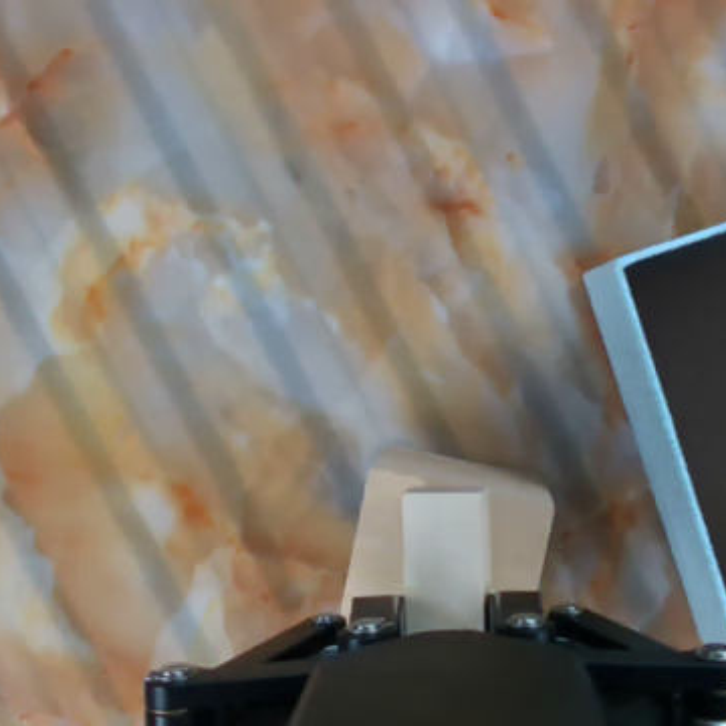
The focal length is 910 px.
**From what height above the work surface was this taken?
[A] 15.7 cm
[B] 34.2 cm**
B

